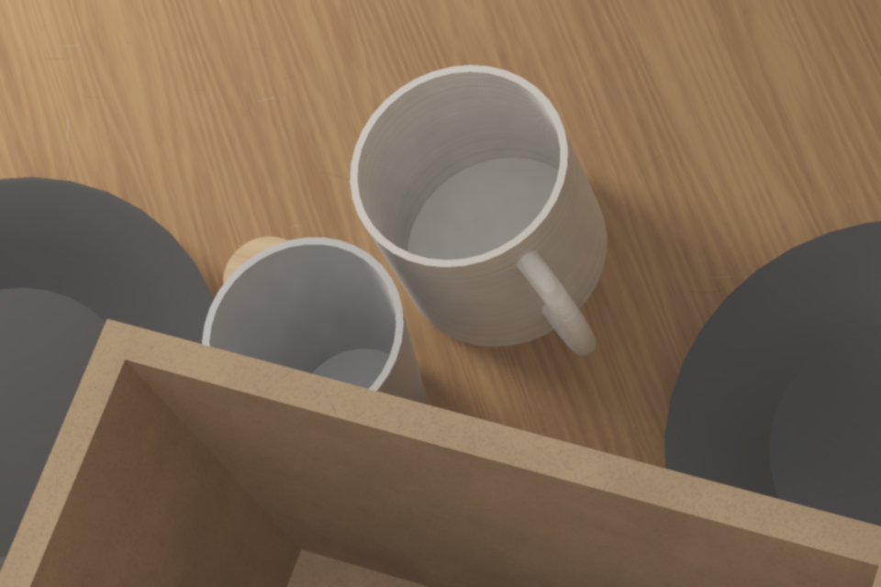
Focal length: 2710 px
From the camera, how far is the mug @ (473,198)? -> About 1192 mm
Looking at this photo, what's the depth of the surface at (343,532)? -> About 1087 mm
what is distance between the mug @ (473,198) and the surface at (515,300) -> About 82 mm
